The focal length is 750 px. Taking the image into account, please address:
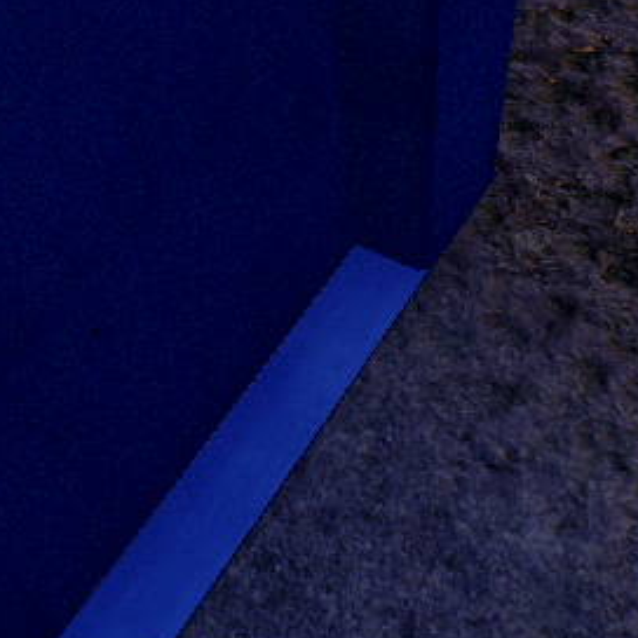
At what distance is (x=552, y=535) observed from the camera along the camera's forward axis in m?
3.91

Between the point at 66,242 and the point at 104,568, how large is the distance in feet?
6.66

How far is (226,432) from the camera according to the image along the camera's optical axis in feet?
14.1

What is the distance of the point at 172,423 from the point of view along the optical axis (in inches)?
151

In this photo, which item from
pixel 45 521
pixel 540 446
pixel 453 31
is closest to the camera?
pixel 45 521

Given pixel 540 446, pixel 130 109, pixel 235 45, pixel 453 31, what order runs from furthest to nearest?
pixel 540 446
pixel 453 31
pixel 235 45
pixel 130 109

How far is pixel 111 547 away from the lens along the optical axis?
12.6 feet

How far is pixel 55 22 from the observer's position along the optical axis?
2.14m

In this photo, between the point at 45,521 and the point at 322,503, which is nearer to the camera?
the point at 45,521

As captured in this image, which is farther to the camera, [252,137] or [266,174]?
[266,174]

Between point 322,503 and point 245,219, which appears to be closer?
point 245,219

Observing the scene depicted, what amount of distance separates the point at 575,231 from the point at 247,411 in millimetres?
2381

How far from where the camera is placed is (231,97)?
121 inches

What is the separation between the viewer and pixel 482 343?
179 inches

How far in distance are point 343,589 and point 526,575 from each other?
890 mm

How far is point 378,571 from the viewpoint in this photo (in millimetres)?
3877

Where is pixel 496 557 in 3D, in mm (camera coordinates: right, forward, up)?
(851, 3874, -1170)

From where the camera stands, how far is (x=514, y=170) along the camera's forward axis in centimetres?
525

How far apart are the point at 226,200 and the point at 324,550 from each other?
6.17ft

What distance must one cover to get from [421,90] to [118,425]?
213 centimetres

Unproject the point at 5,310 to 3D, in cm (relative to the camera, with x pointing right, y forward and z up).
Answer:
(-108, 247, 3)

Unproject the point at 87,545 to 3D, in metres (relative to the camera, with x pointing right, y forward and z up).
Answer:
(-1.14, 3.61, -1.10)

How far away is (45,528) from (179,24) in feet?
7.18
